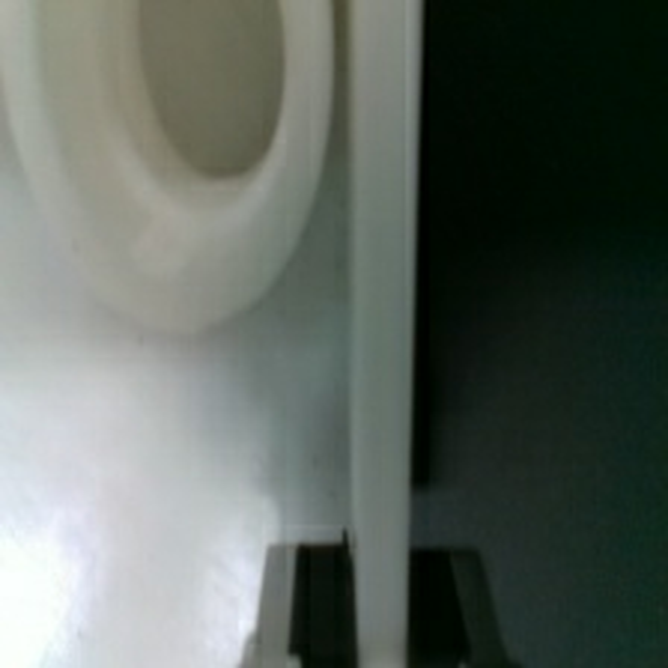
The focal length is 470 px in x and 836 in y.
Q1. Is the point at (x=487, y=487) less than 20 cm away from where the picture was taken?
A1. yes

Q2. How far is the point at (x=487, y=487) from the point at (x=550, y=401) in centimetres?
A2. Between the point at (x=487, y=487) and the point at (x=550, y=401), the distance is 1.9 cm.

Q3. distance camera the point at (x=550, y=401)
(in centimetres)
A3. The distance from the camera to the point at (x=550, y=401) is 11.6 cm.

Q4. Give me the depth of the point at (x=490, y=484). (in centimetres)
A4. Measured from the camera, the point at (x=490, y=484) is 11.9 cm away.

